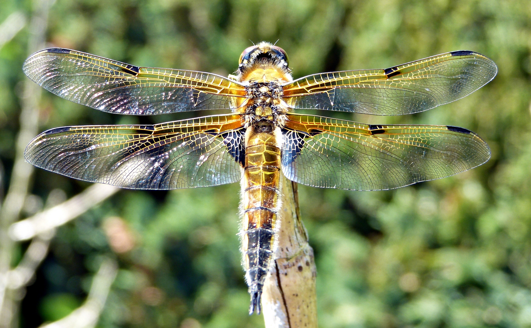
Taking its longest dimension, the dragonfly near 258,131 measures about 6.9cm.
The range from the camera to the dragonfly near 258,131 is 9.7cm.
